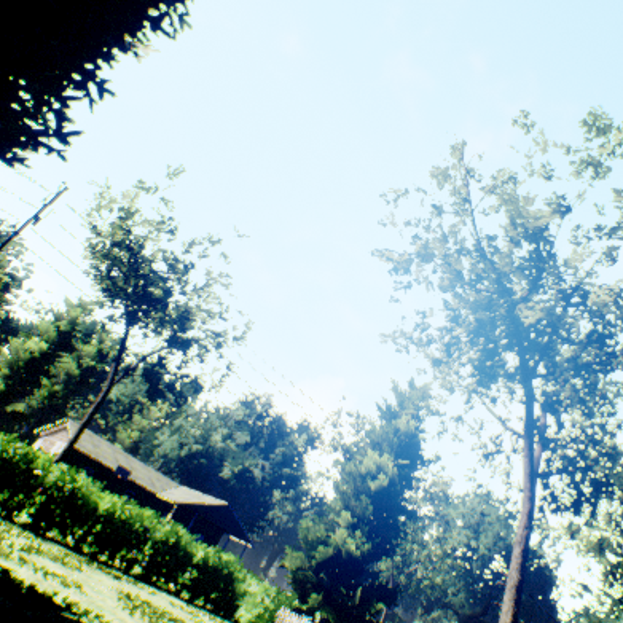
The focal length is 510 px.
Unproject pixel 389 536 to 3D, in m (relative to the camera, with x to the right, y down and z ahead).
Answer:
(4.94, 13.30, 31.06)

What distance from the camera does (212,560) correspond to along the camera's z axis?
2437cm

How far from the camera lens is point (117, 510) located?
72.2ft

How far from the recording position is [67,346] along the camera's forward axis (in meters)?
85.2

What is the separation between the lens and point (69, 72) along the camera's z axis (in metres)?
13.2

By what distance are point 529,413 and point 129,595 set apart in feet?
50.7

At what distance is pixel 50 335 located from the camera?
3280 inches

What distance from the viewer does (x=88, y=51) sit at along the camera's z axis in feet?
42.2

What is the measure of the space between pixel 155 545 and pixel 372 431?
46.2 ft

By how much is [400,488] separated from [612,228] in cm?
1990

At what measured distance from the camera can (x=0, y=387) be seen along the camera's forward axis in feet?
256

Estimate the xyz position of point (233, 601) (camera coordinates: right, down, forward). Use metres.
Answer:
(-3.23, 13.03, 24.85)

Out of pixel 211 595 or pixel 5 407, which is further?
pixel 5 407

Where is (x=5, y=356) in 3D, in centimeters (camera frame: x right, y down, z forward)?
(-4253, 592, 8044)

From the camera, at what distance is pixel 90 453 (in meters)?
53.2

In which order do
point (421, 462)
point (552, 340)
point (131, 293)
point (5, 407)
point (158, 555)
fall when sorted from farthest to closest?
point (5, 407), point (131, 293), point (421, 462), point (158, 555), point (552, 340)

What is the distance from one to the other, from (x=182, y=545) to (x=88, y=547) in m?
3.57

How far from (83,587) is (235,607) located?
1286cm

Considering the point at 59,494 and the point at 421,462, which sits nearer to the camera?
the point at 59,494

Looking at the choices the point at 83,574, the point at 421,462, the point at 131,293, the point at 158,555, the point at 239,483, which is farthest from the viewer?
the point at 239,483

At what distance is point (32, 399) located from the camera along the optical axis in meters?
88.1

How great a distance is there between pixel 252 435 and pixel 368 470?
171 ft

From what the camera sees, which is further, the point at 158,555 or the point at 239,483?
the point at 239,483
